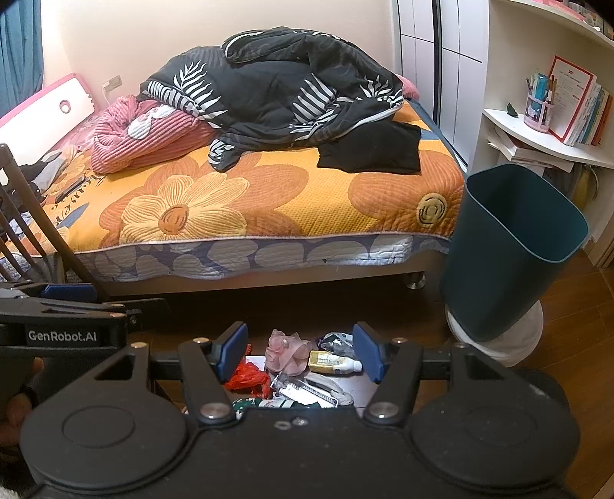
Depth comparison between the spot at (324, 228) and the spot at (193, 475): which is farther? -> spot at (324, 228)
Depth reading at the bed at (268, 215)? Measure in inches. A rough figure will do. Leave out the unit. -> 21
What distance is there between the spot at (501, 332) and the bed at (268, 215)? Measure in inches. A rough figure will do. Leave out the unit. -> 21
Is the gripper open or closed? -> The gripper is open, with its two blue-tipped fingers spread apart.
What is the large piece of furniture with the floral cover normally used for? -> Sleeping or resting
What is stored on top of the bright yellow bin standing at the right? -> The bin at the right is dark teal, not bright yellow, and nothing is on top of it.
